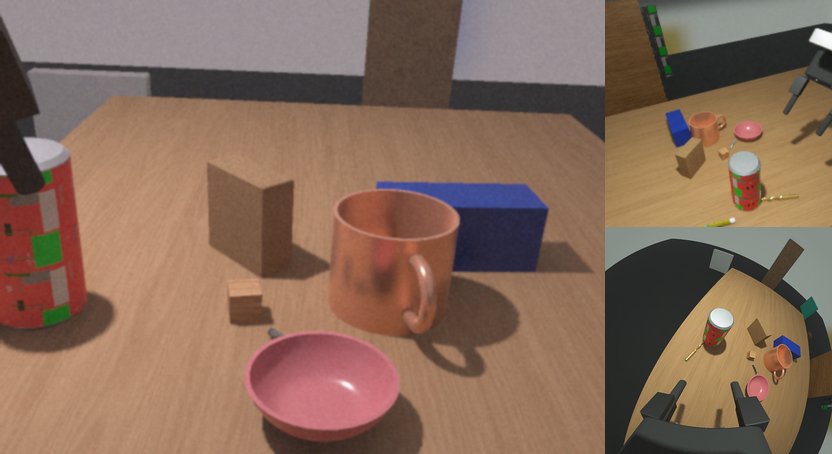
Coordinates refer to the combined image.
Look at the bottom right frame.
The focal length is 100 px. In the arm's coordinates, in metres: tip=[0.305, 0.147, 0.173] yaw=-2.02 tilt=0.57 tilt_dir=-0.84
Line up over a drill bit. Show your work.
Drill bit: at (693, 351)
Where the gripper would land: (700, 383)
Error right in the image ≈ -0.027 m
Error up in the image ≈ 0.095 m
Image right, in the arm's axes = (cos(yaw), sin(yaw)) = (cos(-2.02), sin(-2.02)) = (-0.434, -0.901)
Image up, in the arm's axes = (-sin(yaw), cos(yaw)) = (0.901, -0.434)
Move = error right × image right + error up × image up = -0.027 × (-0.434, -0.901) + 0.095 × (0.901, -0.434) = (0.097, -0.017) m
Target = tip + move = (0.305, 0.147) + (0.097, -0.017) = (0.402, 0.130) m
Distance to move = √(0.097² + (-0.017)²) = 0.098 m
Lined up already (within 0.02 m)? 0.098 ≥ 0.02, so no
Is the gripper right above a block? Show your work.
Block: at (751, 355)
Where the gripper would land: (700, 383)
Error right in the image ≈ 0.164 m
Error up in the image ≈ 0.093 m
Image right, in the arm's axes = (cos(yaw), sin(yaw)) = (cos(-2.02), sin(-2.02)) = (-0.434, -0.901)
Image up, in the arm's axes = (-sin(yaw), cos(yaw)) = (0.901, -0.434)
Move = error right × image right + error up × image up = 0.164 × (-0.434, -0.901) + 0.093 × (0.901, -0.434) = (0.013, -0.188) m
Target = tip + move = (0.305, 0.147) + (0.013, -0.188) = (0.318, -0.041) m
Distance to move = √(0.013² + (-0.188)²) = 0.188 m
Lined up (within 0.02 m)? 0.188 ≥ 0.02, so no
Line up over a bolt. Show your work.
Bolt: at (755, 369)
Where the gripper would land: (700, 383)
Error right in the image ≈ 0.187 m
Error up in the image ≈ 0.046 m
Image right, in the arm's axes = (cos(yaw), sin(yaw)) = (cos(-2.02), sin(-2.02)) = (-0.434, -0.901)
Image up, in the arm's axes = (-sin(yaw), cos(yaw)) = (0.901, -0.434)
Move = error right × image right + error up × image up = 0.187 × (-0.434, -0.901) + 0.046 × (0.901, -0.434) = (-0.040, -0.188) m
Target = tip + move = (0.305, 0.147) + (-0.040, -0.188) = (0.265, -0.041) m
Distance to move = √((-0.040)² + (-0.188)²) = 0.192 m
Lined up already (within 0.02 m)? 0.192 ≥ 0.02, so no
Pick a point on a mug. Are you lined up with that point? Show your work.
Mug: at (774, 361)
Where the gripper would land: (700, 383)
Error right in the image ≈ 0.238 m
Error up in the image ≈ 0.065 m
Image right, in the arm's axes = (cos(yaw), sin(yaw)) = (cos(-2.02), sin(-2.02)) = (-0.434, -0.901)
Image up, in the arm's axes = (-sin(yaw), cos(yaw)) = (0.901, -0.434)
Move = error right × image right + error up × image up = 0.238 × (-0.434, -0.901) + 0.065 × (0.901, -0.434) = (-0.045, -0.243) m
Target = tip + move = (0.305, 0.147) + (-0.045, -0.243) = (0.260, -0.096) m
Distance to move = √((-0.045)² + (-0.243)²) = 0.247 m
Lined up (within 0.02 m)? 0.247 ≥ 0.02, so no
